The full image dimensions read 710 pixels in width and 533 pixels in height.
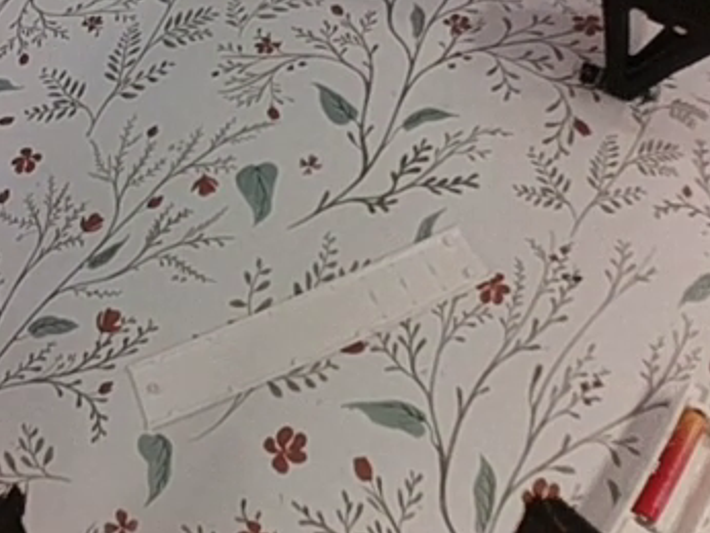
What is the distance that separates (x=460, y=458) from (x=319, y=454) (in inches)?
2.04

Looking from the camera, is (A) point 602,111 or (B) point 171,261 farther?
(A) point 602,111

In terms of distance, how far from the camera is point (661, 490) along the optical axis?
220mm

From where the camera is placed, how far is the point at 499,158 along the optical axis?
318 mm

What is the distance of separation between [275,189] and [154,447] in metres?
0.13

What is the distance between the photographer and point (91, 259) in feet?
0.97

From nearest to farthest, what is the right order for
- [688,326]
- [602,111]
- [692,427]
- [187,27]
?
[692,427]
[688,326]
[602,111]
[187,27]

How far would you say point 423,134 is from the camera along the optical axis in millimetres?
328

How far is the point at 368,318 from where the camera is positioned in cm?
27.8

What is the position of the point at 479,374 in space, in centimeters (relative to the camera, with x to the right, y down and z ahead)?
(4.8, 4.2, 26.7)

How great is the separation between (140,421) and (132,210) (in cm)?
10.2

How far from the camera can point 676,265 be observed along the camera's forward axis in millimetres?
287

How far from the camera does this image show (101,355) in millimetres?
274

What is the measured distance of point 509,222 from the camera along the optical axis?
11.85 inches

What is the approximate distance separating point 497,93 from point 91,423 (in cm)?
24.3

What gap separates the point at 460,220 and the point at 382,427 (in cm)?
9.8

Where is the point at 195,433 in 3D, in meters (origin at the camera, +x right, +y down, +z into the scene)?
(-0.059, 0.064, 0.257)

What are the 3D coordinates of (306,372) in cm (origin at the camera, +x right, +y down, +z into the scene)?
(-1.8, 4.1, 27.0)

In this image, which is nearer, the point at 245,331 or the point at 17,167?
the point at 245,331

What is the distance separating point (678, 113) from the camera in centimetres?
33.0

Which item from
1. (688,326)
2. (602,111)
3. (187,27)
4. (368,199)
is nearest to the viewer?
(688,326)

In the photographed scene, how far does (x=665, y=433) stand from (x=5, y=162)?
1.071 feet
